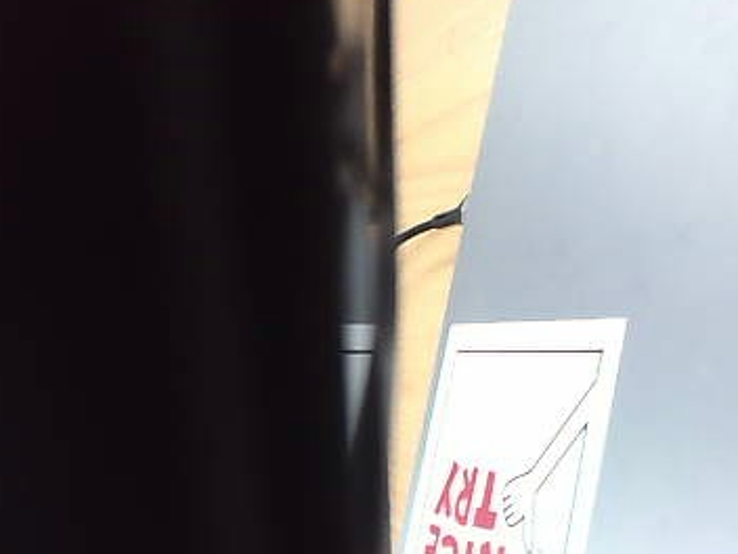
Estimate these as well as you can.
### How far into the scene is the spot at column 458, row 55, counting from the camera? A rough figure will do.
Depth: 17 in.

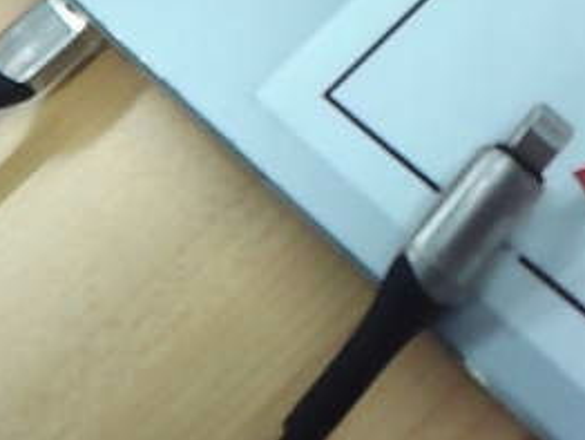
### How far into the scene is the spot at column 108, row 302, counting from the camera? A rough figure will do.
Depth: 7 in.

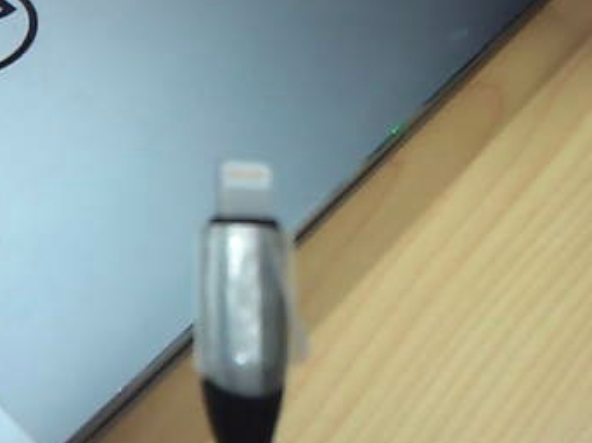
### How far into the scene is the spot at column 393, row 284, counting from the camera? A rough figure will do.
Depth: 8 in.

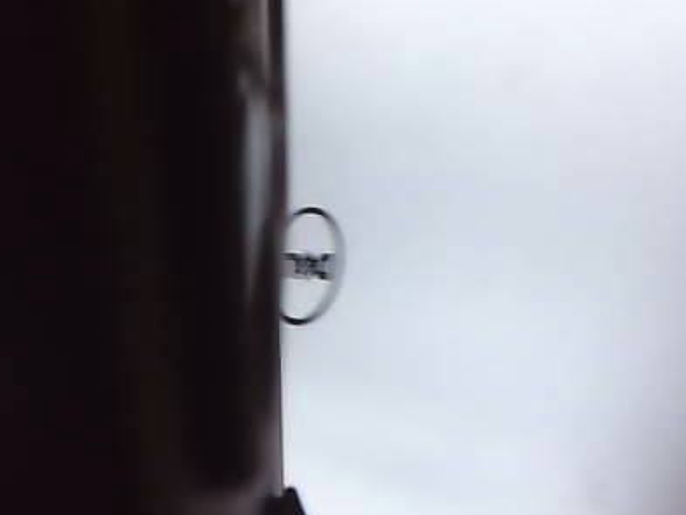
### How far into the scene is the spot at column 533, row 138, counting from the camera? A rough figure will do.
Depth: 8 in.

